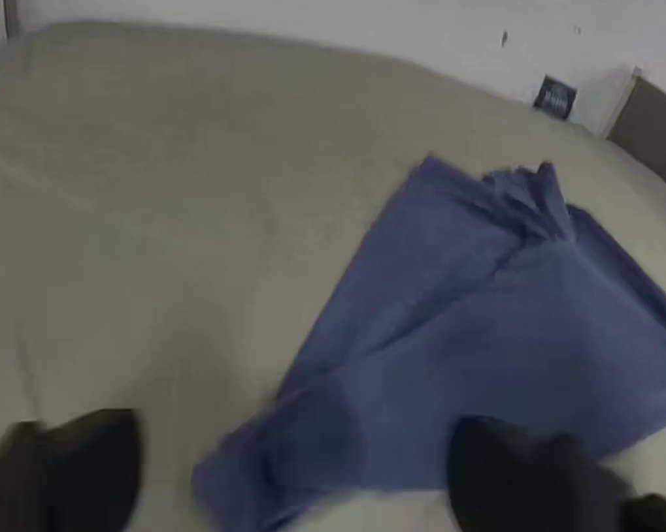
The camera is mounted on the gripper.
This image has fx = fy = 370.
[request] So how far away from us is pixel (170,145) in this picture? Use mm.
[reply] That's 375 millimetres.
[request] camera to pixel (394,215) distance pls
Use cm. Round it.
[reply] 38 centimetres from the camera.
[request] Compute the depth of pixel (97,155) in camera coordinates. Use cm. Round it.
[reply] 33 centimetres.
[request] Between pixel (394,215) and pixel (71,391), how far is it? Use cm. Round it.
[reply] I get 32 centimetres.
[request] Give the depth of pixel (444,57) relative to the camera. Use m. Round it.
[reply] Its depth is about 1.05 metres.
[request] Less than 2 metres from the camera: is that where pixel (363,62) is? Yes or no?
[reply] yes
